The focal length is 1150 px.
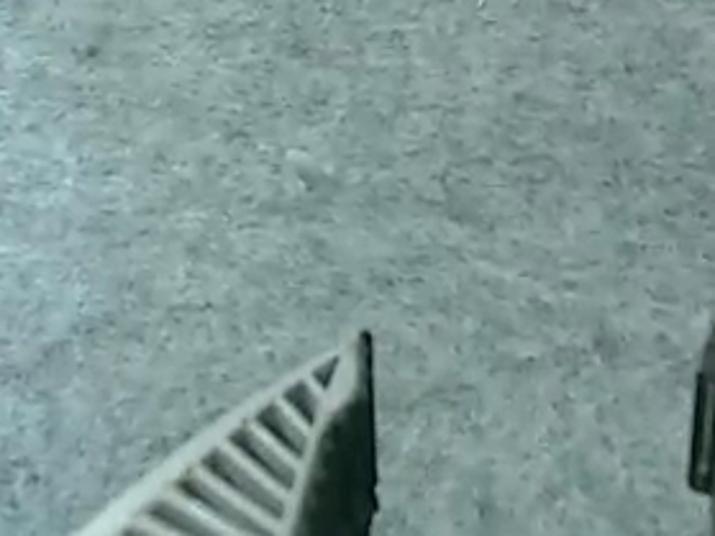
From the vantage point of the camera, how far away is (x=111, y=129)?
0.316 m

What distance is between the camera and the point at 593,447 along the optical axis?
24.2 centimetres

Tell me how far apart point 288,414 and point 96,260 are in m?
0.180

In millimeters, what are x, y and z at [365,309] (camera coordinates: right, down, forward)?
(2, 9, 269)

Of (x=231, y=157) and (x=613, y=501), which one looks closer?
(x=613, y=501)

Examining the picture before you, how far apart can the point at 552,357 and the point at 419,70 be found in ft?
0.351

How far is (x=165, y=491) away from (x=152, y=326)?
16.9cm

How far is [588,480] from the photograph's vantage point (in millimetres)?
236

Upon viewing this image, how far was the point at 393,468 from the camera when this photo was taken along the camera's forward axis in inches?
9.53

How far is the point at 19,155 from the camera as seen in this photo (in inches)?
12.26

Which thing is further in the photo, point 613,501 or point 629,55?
point 629,55

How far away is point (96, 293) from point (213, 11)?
0.360ft

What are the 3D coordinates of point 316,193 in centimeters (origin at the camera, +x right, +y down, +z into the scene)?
(-1.0, -1.9, 29.6)

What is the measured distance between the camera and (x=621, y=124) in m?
0.308

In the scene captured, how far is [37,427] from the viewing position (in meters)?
0.256

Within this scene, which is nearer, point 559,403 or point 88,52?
point 559,403

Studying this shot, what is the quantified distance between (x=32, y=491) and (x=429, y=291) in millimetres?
93

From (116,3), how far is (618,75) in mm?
152

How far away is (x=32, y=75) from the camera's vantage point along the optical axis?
0.333 m

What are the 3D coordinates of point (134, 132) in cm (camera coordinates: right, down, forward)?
(-5.9, -3.6, 31.5)

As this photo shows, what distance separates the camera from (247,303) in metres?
0.273
